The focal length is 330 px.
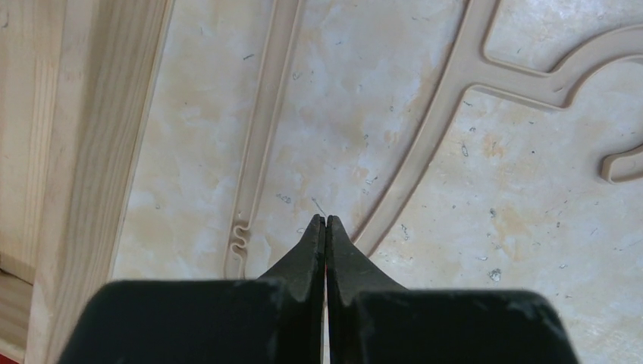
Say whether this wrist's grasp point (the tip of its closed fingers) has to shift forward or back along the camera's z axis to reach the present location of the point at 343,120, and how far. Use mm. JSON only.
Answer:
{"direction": "forward", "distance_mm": 47}

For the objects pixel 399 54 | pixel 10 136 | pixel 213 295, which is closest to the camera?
pixel 213 295

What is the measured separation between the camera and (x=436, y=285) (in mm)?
220

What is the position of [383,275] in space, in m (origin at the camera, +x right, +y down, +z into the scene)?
(0.014, 0.024, 0.083)

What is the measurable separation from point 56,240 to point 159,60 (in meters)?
0.13

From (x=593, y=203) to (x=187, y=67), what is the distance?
0.833ft

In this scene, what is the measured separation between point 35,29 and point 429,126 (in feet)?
0.84

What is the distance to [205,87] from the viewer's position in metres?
0.20

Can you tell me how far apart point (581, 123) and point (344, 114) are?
12.8 cm

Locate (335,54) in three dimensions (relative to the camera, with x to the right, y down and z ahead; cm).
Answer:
(0.5, -7.2, 18.5)

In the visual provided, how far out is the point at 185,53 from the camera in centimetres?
20.0

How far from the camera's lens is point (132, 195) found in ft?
0.79

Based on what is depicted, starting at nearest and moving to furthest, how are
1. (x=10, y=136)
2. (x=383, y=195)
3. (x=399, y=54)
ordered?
(x=399, y=54)
(x=383, y=195)
(x=10, y=136)

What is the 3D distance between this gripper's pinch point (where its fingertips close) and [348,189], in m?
0.06

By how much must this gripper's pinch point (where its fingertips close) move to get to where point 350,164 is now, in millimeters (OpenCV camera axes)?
(15, -30, 55)

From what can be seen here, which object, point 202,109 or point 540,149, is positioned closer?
point 540,149

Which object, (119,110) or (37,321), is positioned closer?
(119,110)

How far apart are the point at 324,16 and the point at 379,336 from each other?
0.601 feet

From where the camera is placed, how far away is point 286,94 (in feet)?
0.65

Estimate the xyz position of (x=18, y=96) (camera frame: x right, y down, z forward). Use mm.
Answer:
(-214, -59, 225)

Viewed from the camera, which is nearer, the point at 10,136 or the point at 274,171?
the point at 274,171

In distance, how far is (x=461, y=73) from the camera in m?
0.18

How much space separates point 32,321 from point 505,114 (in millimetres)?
333

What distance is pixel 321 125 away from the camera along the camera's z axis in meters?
0.20

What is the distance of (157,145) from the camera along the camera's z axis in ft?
0.73

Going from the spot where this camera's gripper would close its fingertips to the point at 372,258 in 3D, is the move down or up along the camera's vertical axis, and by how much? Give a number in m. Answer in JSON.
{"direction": "down", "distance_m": 0.032}

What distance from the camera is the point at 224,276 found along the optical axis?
249 millimetres
